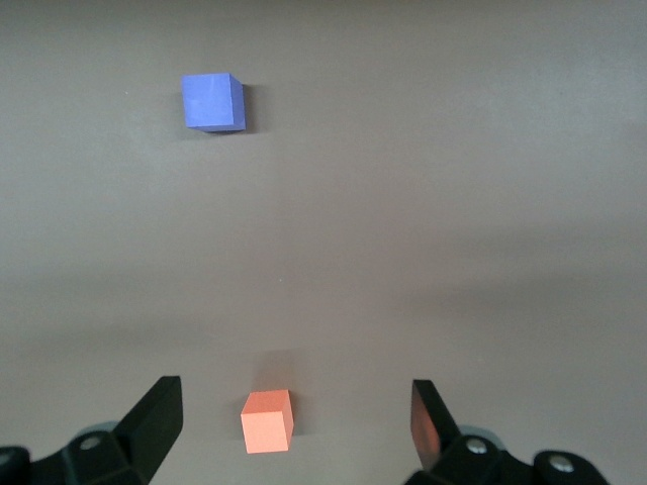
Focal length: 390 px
Rejecting the object shown lower in the frame, which of the small matte sky-blue cube at pixel (214,105) or the orange block at pixel (266,416) would be chosen?

the small matte sky-blue cube

If objects in the photo were listed from top to bottom, which of the small matte sky-blue cube at pixel (214,105) or the orange block at pixel (266,416) would come earlier?

the small matte sky-blue cube

Which side edge of the image, right or left, would the small matte sky-blue cube at pixel (214,105) reach if pushed sideways along the longest route out?

right

